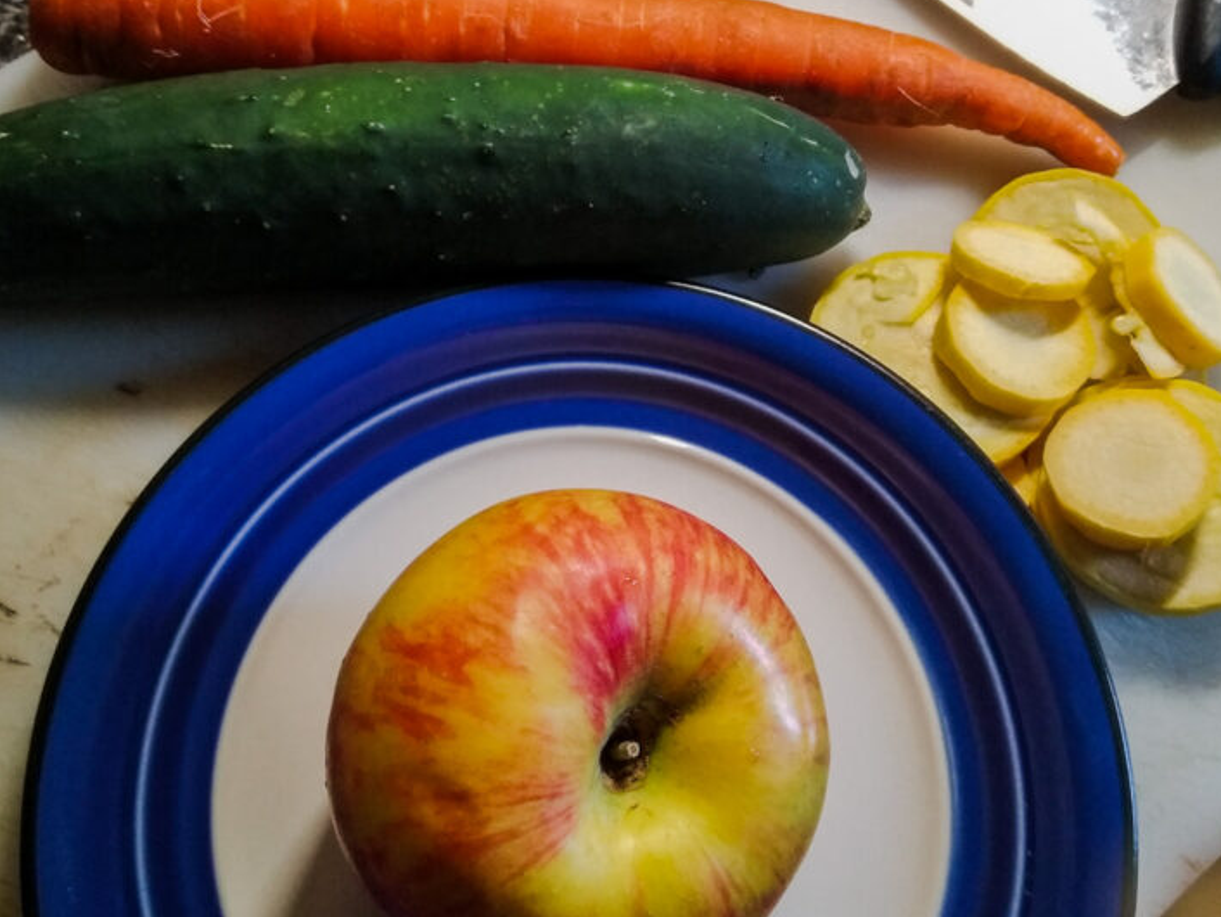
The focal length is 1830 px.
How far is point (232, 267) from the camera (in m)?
0.336
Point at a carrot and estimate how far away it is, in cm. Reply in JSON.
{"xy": [471, 18], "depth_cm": 36.4}
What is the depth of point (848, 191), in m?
0.341
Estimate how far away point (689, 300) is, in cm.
33.8
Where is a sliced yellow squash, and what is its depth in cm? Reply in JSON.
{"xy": [910, 341], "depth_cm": 35.0}
